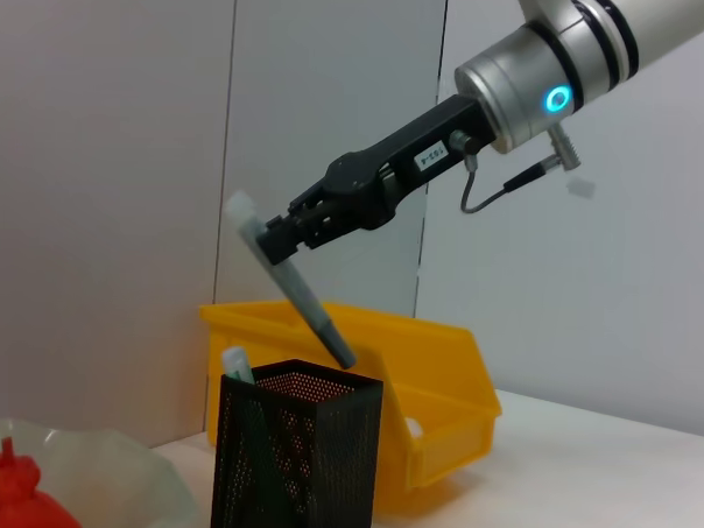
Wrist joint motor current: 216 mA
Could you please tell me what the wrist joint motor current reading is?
The wrist joint motor current is 216 mA.
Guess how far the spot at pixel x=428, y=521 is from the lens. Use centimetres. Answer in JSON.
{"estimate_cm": 50.5}
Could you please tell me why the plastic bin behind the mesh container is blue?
It isn't blue; the bin is yellow.
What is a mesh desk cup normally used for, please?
It is normally used for keeping pens, markers and similar stationery tidy.
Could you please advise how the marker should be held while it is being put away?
Grip it firmly but gently, keeping it upright.
